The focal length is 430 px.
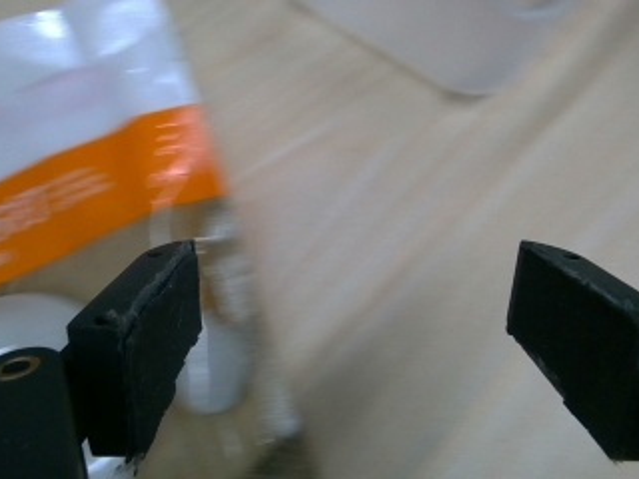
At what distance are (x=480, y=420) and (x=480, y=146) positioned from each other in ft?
0.37

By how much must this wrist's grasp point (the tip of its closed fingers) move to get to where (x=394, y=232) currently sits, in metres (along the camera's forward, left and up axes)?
(0.060, -0.020, 0.009)

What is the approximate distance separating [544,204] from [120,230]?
0.16 meters

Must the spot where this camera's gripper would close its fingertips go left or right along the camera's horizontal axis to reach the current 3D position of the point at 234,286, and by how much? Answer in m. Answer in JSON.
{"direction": "left", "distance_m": 0.041}

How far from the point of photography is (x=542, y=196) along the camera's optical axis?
18.0 centimetres

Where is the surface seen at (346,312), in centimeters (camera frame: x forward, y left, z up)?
(15.8, -1.0, -2.7)

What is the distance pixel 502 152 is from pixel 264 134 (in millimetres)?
105

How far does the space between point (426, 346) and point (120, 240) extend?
0.11 m

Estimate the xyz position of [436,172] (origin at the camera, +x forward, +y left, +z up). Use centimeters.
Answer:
(18.5, -5.0, 2.9)

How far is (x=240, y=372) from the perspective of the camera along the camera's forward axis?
0.15 m

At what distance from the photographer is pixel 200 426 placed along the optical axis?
0.459 ft

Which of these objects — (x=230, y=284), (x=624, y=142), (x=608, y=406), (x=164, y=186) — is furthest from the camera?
(x=624, y=142)

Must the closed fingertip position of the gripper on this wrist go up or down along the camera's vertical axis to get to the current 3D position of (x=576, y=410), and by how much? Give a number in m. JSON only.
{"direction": "down", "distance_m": 0.025}

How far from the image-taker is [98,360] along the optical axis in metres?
0.06

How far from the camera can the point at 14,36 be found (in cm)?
17.7

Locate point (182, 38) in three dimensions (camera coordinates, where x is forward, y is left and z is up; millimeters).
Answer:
(216, 69, 101)

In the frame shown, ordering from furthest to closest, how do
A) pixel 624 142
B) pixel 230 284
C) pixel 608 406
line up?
pixel 624 142 > pixel 230 284 > pixel 608 406

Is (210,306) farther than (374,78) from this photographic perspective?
No

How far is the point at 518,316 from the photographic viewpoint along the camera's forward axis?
0.10m

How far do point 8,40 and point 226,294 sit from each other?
140 mm

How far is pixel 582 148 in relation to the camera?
0.19m

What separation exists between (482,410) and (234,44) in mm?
195

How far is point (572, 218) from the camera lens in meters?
0.18

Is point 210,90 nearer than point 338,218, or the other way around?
point 338,218

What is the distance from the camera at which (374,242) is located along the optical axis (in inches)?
6.71

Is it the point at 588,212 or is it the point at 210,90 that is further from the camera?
the point at 210,90

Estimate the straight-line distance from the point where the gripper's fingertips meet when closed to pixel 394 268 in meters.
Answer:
0.06
